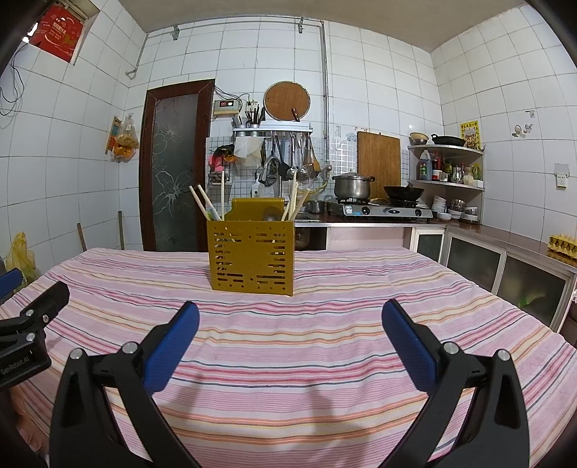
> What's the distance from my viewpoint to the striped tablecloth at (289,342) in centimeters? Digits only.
25.2
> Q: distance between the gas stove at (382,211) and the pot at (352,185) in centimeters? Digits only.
25.1
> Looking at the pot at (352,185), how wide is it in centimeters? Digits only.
24.2
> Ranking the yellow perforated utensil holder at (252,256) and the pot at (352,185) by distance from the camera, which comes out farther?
pot
